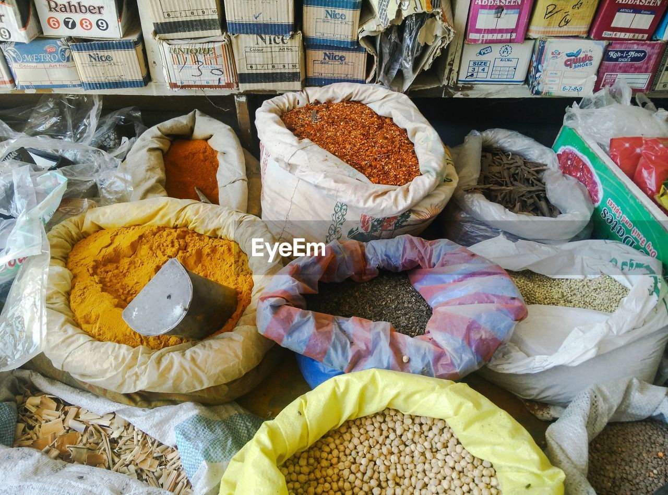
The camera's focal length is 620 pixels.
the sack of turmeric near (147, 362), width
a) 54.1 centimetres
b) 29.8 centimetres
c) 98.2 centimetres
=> b
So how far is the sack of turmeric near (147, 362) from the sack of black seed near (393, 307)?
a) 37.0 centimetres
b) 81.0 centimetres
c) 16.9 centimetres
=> a
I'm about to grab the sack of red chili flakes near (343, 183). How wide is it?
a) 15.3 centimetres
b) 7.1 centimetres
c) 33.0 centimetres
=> c
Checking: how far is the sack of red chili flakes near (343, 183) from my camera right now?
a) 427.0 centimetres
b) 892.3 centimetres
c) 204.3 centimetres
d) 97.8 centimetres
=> d
